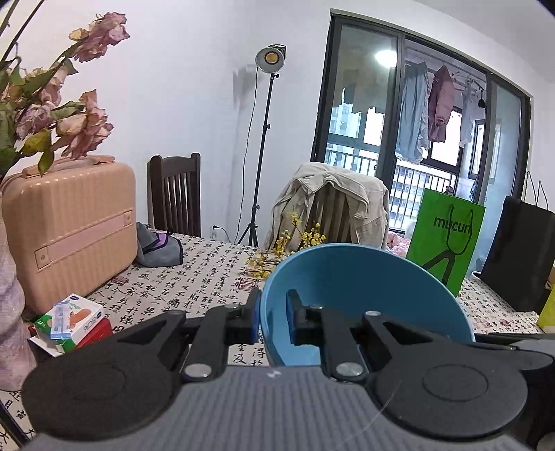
**Point 97,257: less than 21 centimeters from camera?
Options: No | Yes**
No

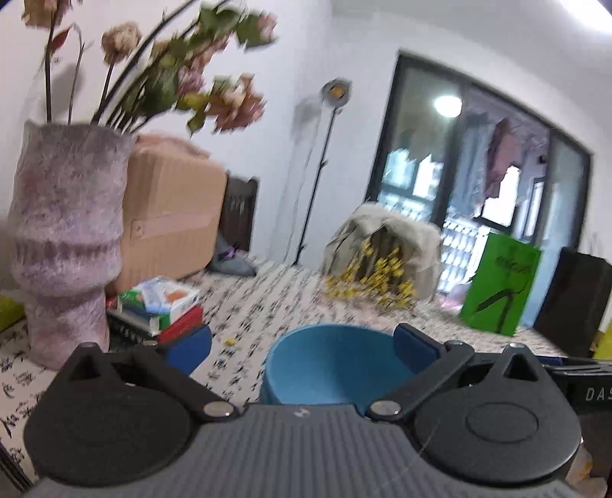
**Point 102,250: less than 9 centimeters from camera?
Options: Yes | No**
No

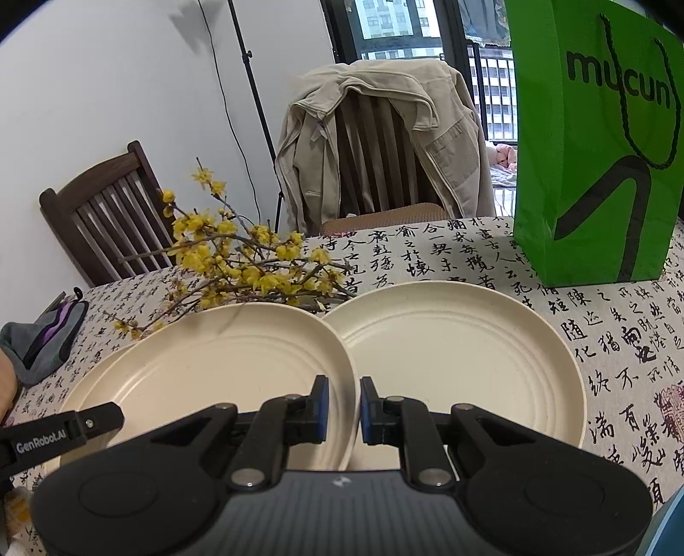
**Point 565,371: less than 40 centimeters from camera?
Options: No | Yes**
Yes

